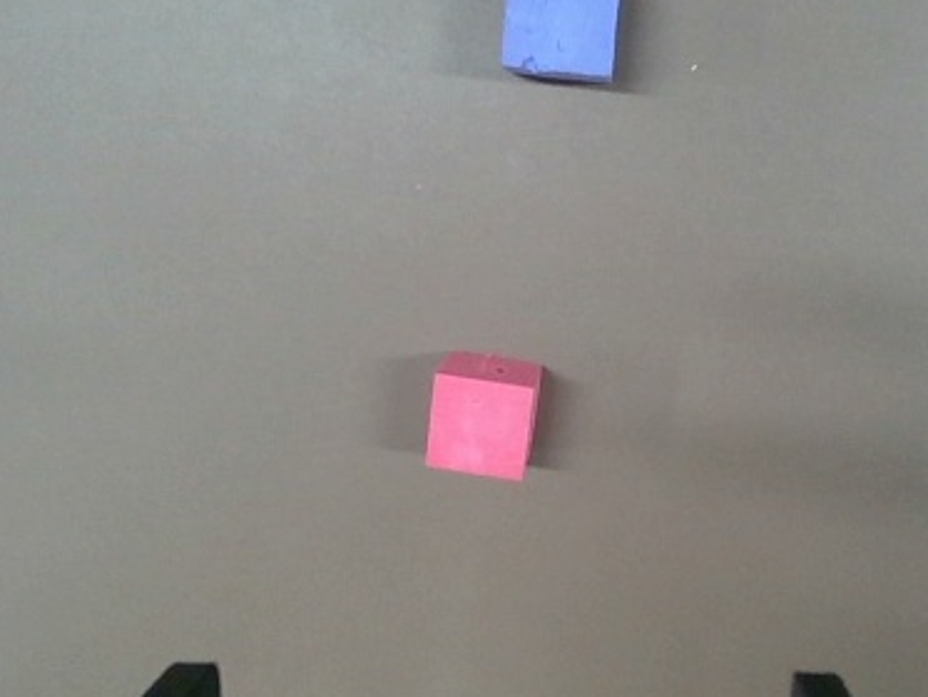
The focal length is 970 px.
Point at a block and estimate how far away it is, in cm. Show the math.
Pixel: (563, 3)
Opposite edges: (507, 15), (616, 23)
Size in the image = √((616 - 507)² + (23 - 15)²) = 109 px
Real size ≈ 6.0 cm
Distance = focal length × real size / size in the image = 970 × 6.0 / 109 = 53.4 cm
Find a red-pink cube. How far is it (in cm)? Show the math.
Pixel: (486, 394)
Opposite edges: (474, 474), (491, 355)
Size in the image = √((491 - 474)² + (474 - 355)²) = 120 px
Real size ≈ 7.5 cm
Distance = focal length × real size / size in the image = 970 × 7.5 / 120 = 60.6 cm
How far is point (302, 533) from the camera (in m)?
0.66
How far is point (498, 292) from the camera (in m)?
0.62
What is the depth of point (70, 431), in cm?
65.3
